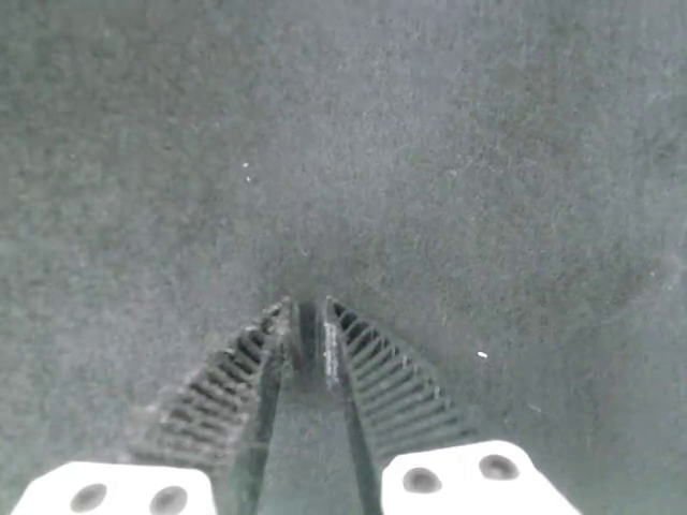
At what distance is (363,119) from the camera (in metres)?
0.120

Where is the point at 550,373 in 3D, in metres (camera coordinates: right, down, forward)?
(0.059, 0.034, 0.136)

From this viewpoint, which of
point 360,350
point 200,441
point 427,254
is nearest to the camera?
point 200,441

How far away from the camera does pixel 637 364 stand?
139 millimetres

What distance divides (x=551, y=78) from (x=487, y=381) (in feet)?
0.267

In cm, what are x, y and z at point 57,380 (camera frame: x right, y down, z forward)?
(-6.7, 3.1, 11.7)

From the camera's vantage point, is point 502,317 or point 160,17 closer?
point 160,17

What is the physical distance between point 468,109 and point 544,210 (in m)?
0.034

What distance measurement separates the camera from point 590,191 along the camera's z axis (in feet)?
0.430

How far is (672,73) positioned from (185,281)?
5.47 inches

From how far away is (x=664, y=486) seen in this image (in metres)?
0.146

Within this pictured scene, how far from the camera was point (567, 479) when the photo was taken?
0.141 meters

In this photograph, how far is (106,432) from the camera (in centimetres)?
12.1

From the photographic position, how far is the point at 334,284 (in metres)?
0.124

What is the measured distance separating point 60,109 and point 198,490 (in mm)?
89

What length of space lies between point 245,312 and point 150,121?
1.98 inches

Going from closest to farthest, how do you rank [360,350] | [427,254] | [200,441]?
[200,441]
[360,350]
[427,254]

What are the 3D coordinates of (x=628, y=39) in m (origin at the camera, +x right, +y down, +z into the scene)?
(0.076, -0.056, 0.128)

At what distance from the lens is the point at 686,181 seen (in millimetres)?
135

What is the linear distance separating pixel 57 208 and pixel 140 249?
0.020m

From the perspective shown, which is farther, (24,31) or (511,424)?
(511,424)

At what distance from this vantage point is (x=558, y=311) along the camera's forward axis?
0.134m

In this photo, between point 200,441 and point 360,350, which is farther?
point 360,350
